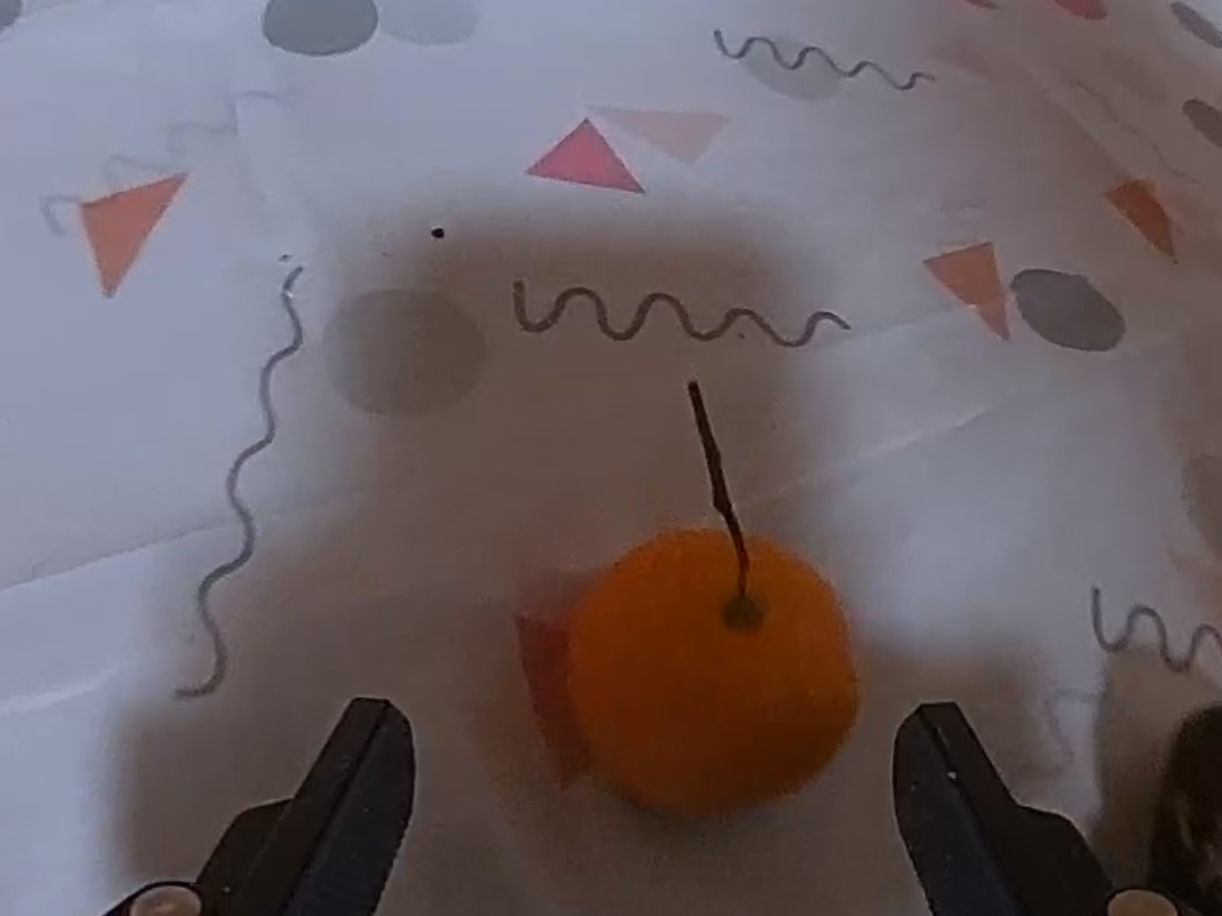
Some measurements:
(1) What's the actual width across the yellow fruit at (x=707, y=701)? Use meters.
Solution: about 0.038 meters
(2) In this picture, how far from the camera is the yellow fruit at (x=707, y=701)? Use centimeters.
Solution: about 11.9 centimeters
